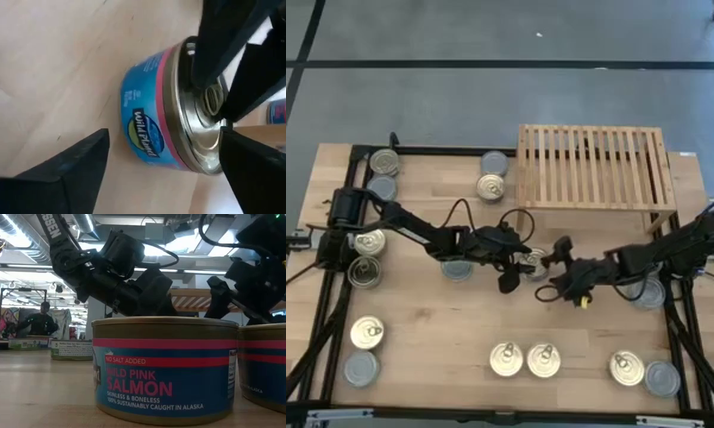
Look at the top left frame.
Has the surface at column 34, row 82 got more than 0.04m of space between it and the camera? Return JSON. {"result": true}
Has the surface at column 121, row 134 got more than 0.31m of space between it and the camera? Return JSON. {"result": false}
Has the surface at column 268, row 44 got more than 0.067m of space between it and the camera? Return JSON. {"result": true}
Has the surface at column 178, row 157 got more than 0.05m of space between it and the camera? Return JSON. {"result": true}
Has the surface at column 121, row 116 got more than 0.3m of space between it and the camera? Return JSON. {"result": false}
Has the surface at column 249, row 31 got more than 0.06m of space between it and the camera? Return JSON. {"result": true}
